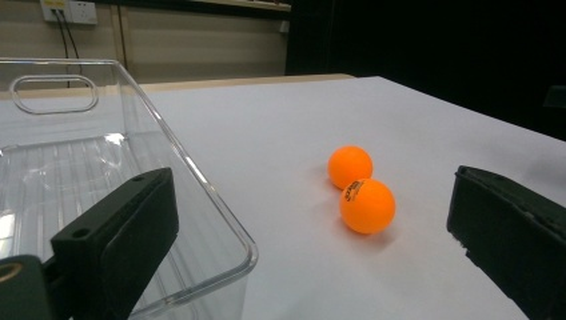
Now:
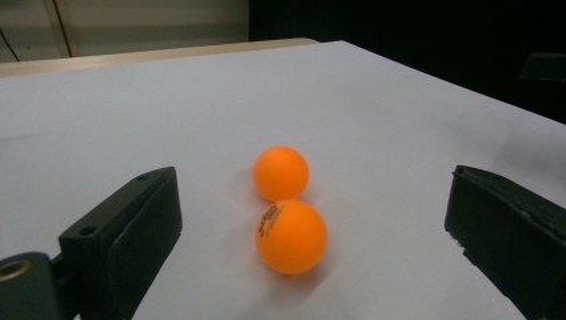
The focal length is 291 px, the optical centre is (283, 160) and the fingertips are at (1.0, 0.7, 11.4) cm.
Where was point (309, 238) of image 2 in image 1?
[383, 205]
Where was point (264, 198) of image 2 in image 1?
[337, 185]
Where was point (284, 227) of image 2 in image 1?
[366, 193]
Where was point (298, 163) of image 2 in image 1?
[365, 158]
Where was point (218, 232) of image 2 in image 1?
[305, 206]
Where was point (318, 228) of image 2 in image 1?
[389, 200]
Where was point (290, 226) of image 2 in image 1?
[370, 193]
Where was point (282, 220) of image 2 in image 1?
[364, 188]
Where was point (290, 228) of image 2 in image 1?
[370, 195]
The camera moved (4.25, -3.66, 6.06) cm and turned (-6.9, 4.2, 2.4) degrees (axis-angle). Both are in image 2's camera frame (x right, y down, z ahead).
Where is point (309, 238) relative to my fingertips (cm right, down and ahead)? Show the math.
Same point in image 1: (383, 205)
Lens distortion: small
With the camera's turn undone = (383, 205) rotated by (6.9, -4.2, -2.4) degrees = (360, 165)
Parallax in y = 165 - 238 = -73 px
Pixels from centre = 165 - 160 = 5 px
Depth = (focal length * move down - pixels from centre * move ahead) / parallax = (291 * (-3.66) - 5 * 6.06) / (-73) = (-1065.06 - 30.3) / (-73) = -1095.36 / (-73) = 15.0 cm
Right of the camera = (x - centre x) * depth / focal length = (309 - 283) * 15.0 / 291 = 1.3 cm
Down from the camera = (y - centre y) * depth / focal length = (238 - 160) * 15.0 / 291 = 4.0 cm
From the fingertips = (right, down, depth) - fingertips = (1.3, 4.0, 15.0) - (1.0, 0.7, 11.4) = (0.3, 3.3, 3.6) cm
Between the fingers? no
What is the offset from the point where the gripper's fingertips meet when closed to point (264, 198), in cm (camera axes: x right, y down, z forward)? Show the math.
Same point in image 1: (337, 185)
Lens distortion: small
With the camera's turn undone = (337, 185) rotated by (6.9, -4.2, -2.4) degrees = (315, 148)
Parallax in x = 315 - 264 = 51 px
Pixels from centre = 315 - 283 = 32 px
Depth = (focal length * move right - pixels from centre * move ahead) / parallax = (291 * 4.25 - 32 * 6.06) / 51 = (1236.75 - 193.92) / 51 = 1042.83 / 51 = 20.4 cm
Right of the camera = (x - centre x) * depth / focal length = (264 - 283) * 20.4 / 291 = -1.3 cm
Down from the camera = (y - centre y) * depth / focal length = (198 - 160) * 20.4 / 291 = 2.7 cm
From the fingertips = (right, down, depth) - fingertips = (-1.3, 2.7, 20.4) - (1.0, 0.7, 11.4) = (-2.3, 2.0, 9.0) cm
Between the fingers? no
